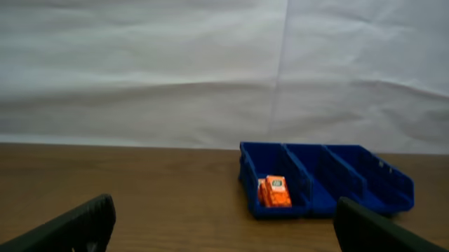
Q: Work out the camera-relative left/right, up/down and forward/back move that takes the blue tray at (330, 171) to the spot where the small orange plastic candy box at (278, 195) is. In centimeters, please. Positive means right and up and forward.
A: [-13.2, -2.6, -8.0]
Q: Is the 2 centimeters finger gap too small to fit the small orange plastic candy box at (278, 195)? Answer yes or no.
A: yes
